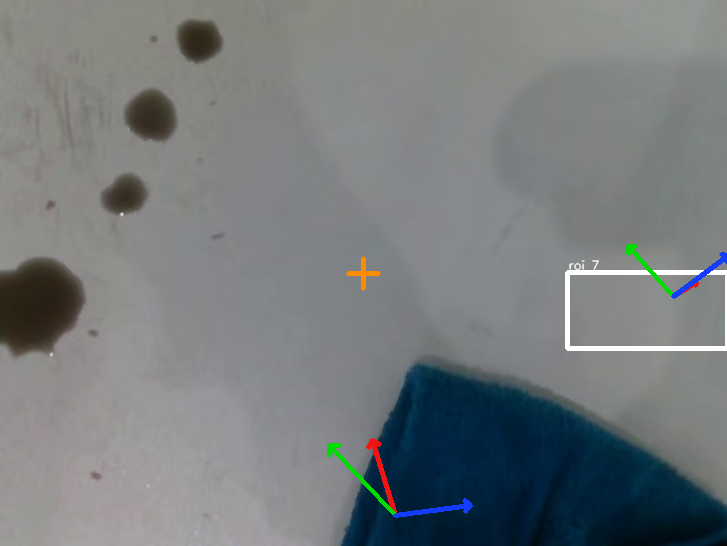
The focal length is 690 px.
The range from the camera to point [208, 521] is 19 cm.
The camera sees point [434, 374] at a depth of 19 cm.
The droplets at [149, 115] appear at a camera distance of 20 cm.
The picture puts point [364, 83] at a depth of 20 cm.
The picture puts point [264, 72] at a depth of 20 cm.
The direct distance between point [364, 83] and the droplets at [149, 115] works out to 6 cm.
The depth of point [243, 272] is 20 cm.
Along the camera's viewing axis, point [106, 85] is 20 cm out.
